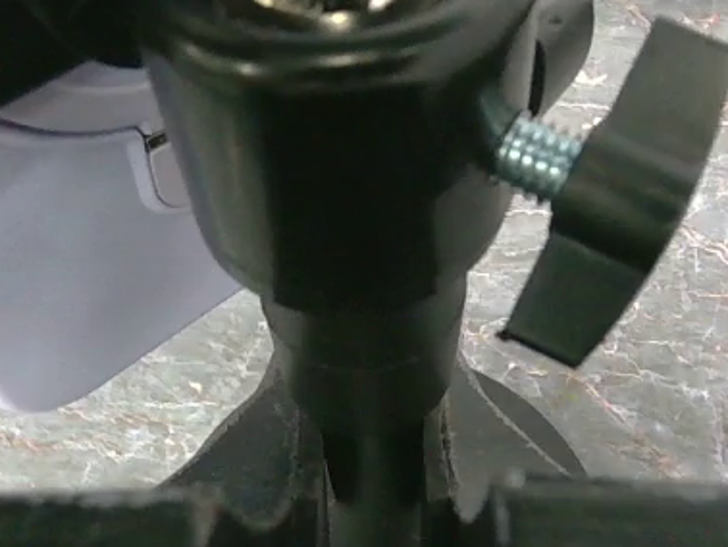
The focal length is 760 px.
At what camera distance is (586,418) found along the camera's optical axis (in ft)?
0.69

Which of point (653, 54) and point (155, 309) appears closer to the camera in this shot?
point (653, 54)

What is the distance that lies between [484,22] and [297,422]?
0.201 feet

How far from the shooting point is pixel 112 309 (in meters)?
0.11

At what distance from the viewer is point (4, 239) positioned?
0.301 feet

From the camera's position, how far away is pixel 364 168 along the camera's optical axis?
5.5cm

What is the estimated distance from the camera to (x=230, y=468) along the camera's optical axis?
84 millimetres

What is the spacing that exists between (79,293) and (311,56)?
0.07 meters

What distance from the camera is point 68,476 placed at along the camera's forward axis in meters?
0.22

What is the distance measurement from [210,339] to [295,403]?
0.15m

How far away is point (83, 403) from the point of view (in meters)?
0.23

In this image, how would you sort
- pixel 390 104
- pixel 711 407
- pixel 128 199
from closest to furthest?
1. pixel 390 104
2. pixel 128 199
3. pixel 711 407

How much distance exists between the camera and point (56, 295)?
0.10 m

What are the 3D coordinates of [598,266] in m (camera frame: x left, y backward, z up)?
(-0.018, -0.058, 0.001)

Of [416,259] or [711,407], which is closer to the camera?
[416,259]

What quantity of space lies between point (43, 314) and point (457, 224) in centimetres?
6.6

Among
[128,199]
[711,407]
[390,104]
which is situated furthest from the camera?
[711,407]

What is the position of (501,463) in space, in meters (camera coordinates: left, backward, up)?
(-0.015, -0.084, -0.021)

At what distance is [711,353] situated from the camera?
0.22 m

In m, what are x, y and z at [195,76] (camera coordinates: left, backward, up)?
(0.012, -0.052, 0.014)

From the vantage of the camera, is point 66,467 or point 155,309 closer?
point 155,309

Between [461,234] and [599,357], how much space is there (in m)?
0.17

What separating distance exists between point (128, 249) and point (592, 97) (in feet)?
0.70
